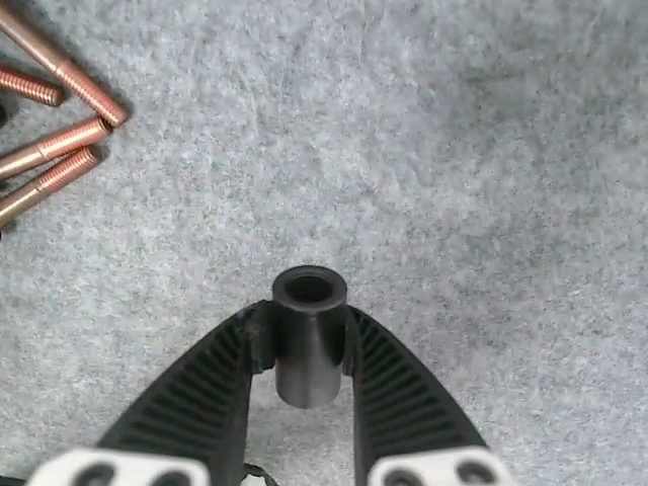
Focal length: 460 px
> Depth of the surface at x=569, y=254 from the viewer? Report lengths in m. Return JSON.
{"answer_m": 0.227}
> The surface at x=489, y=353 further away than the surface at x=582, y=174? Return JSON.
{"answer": true}
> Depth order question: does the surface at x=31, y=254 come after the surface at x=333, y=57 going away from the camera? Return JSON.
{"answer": true}
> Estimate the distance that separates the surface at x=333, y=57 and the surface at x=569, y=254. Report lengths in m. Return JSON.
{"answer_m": 0.148}
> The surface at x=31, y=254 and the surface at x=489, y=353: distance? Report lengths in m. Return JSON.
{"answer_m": 0.240}
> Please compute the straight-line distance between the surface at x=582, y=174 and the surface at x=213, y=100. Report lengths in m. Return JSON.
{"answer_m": 0.170}
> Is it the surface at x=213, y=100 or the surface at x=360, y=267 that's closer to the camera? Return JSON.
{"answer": "surface at x=213, y=100"}
